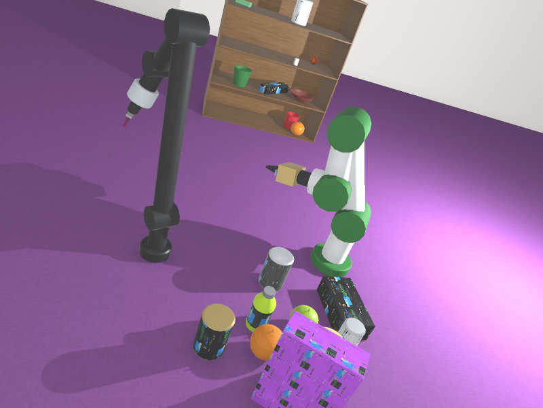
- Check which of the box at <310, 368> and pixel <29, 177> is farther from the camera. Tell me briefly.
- Pixel <29, 177>.
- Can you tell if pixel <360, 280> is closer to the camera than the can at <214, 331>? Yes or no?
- no
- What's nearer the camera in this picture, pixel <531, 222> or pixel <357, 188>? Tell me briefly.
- That would be pixel <357, 188>.
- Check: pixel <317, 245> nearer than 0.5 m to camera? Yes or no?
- no
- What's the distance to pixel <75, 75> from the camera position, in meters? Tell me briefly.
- Around 1.9 m.
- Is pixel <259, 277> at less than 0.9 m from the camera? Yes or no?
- no
